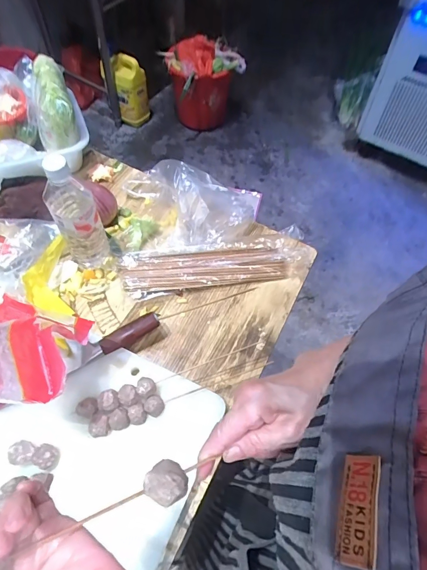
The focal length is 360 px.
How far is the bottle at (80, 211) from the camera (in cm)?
56.3
